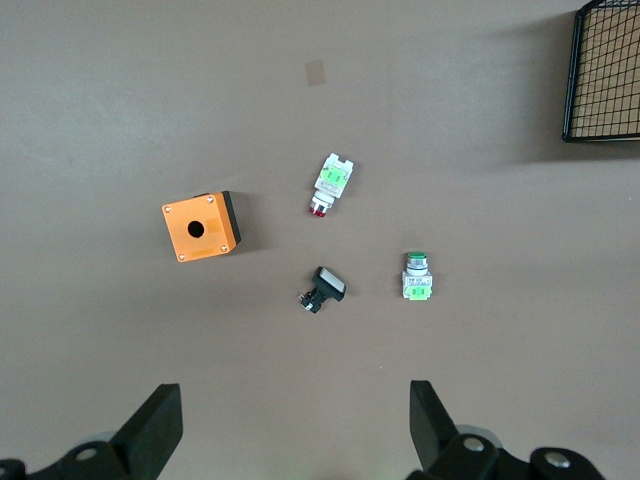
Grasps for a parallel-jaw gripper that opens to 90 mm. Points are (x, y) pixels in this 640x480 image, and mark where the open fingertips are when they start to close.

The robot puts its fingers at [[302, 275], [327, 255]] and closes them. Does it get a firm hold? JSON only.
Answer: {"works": false, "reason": "slips"}

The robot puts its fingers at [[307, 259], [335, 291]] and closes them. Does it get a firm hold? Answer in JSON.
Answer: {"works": false, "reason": "finger_hits_object"}

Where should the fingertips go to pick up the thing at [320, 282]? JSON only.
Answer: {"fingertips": [[318, 292], [340, 271]]}

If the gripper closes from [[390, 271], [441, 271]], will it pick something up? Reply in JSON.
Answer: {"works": true}

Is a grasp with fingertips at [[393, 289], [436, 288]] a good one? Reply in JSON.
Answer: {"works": true}

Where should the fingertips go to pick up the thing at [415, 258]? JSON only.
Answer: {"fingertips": [[395, 274], [436, 273]]}

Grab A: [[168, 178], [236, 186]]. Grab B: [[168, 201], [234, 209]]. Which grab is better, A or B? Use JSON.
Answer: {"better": "B", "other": "slips"}

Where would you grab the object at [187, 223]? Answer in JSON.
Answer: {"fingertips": [[205, 189], [236, 250]]}

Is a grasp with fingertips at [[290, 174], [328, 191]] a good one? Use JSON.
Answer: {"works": false, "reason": "finger_hits_object"}

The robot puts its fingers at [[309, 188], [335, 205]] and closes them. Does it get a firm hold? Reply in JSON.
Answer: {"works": true}

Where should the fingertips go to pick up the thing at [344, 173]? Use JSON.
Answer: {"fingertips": [[310, 177], [348, 195]]}

